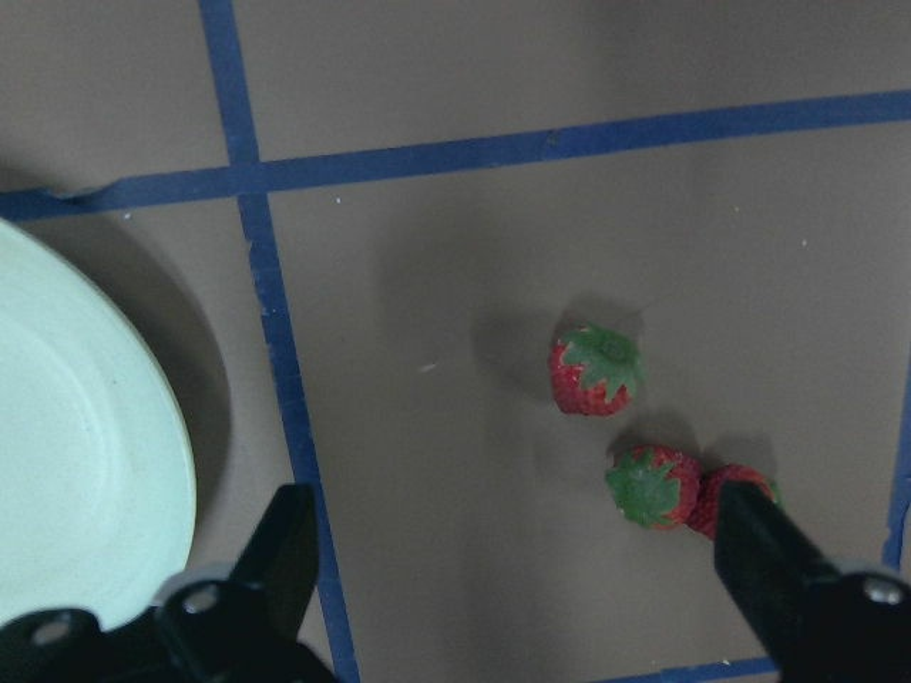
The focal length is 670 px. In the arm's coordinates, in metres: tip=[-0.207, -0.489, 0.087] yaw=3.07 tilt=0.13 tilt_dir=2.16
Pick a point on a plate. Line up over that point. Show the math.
Plate: pixel (96, 458)
Going straight down, the gripper lands at: (483, 374)
Offset right in the picture ≈ -0.138 m
Offset up in the picture ≈ -0.023 m
Picture right, in the arm's axes = (cos(yaw), sin(yaw)) = (cos(3.07), sin(3.07)) = (-0.997, 0.072)
Picture up, in the arm's axes = (-sin(yaw), cos(yaw)) = (-0.072, -0.997)
Move = offset right * picture right + offset up * picture up = -0.138 * (-0.997, 0.072) + (-0.023) * (-0.072, -0.997) = (0.139, 0.013) m
Goal = tip + move = (-0.207, -0.489) + (0.139, 0.013) = (-0.068, -0.476) m
Length of the move = sqrt(0.139^2 + 0.013^2) = 0.140 m
Already lined up (within 0.02 m)? 0.140 >= 0.02, so no
